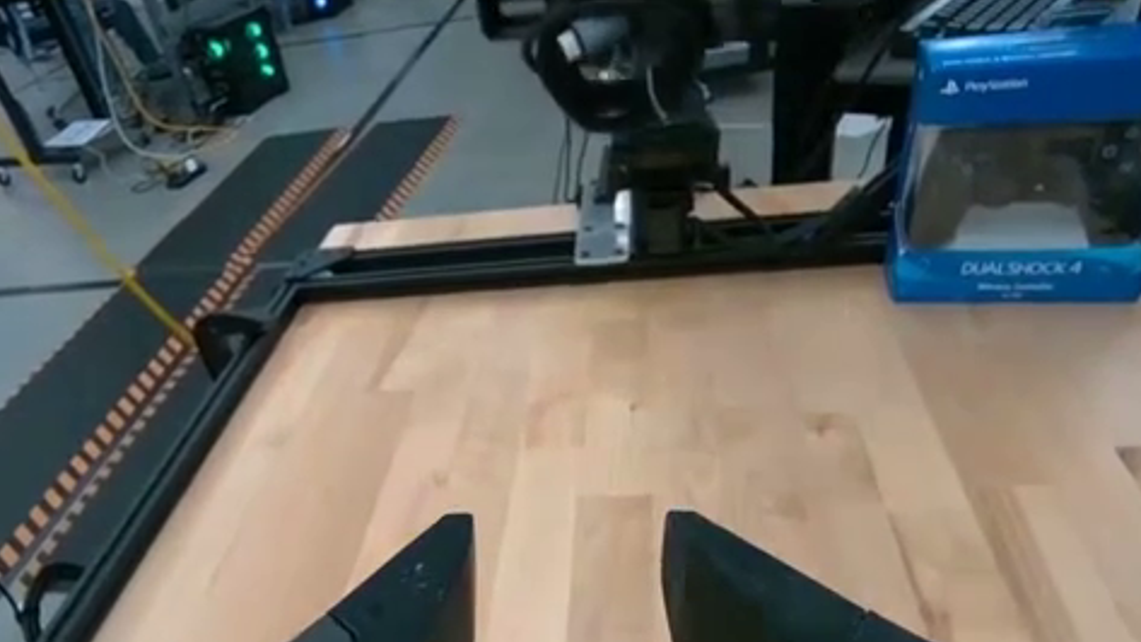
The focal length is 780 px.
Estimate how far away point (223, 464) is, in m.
0.61
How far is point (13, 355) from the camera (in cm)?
263.4
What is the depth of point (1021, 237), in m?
0.59
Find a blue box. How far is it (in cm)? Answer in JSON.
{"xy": [1057, 112], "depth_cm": 51.7}
